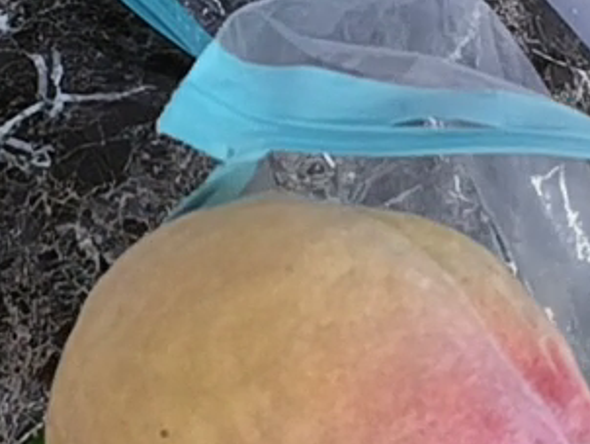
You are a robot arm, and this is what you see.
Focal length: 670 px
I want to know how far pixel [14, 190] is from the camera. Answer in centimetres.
About 25.0 centimetres.
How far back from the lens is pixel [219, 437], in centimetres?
About 6.4 centimetres.
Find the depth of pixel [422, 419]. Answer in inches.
About 2.5 inches.
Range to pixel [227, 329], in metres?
About 0.069 metres.
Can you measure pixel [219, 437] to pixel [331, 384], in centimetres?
About 1.2 centimetres.
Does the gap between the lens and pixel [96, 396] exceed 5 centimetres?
Yes.
